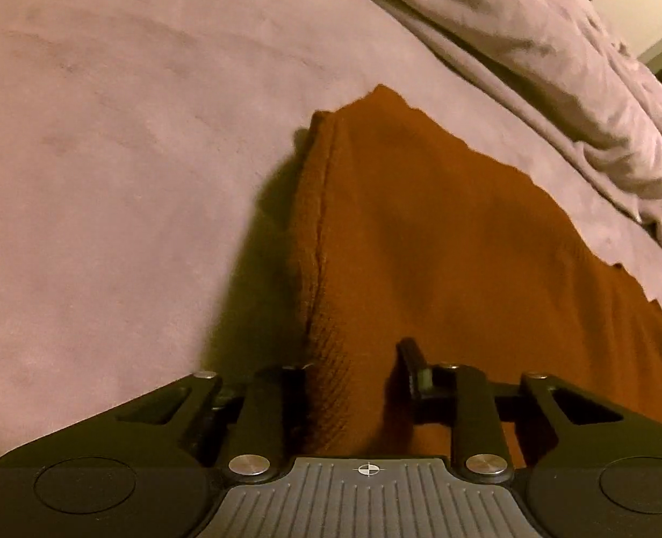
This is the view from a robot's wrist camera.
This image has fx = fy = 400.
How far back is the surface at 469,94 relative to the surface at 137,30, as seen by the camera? 16.1 cm
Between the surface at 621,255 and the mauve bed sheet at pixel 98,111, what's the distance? 51.5 cm
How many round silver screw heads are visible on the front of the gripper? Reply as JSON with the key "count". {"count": 2}
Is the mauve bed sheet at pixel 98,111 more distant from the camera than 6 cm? Yes
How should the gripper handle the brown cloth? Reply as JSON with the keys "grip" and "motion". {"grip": "pinch a fold of the fabric firmly without catching the sheet underneath", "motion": "lift slowly so the cloth does not slip or snag"}
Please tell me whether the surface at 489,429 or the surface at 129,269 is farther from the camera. The surface at 129,269
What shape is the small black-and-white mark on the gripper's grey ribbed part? An oval split into quarters
